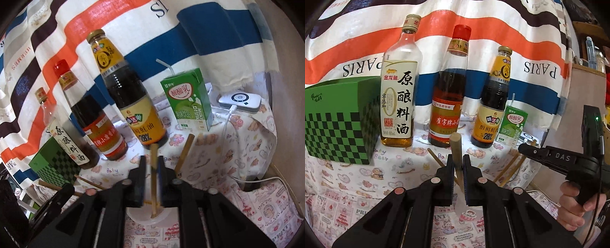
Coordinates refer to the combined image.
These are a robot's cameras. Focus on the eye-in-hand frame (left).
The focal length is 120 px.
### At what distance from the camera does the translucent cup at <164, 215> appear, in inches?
5.7 in

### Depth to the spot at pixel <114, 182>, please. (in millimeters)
248 mm

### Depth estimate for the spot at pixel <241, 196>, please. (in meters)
0.159 m

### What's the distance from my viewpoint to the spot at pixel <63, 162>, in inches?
9.5 in

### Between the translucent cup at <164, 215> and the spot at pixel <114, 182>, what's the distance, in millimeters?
152 mm

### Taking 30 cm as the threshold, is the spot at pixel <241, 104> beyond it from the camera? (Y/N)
N

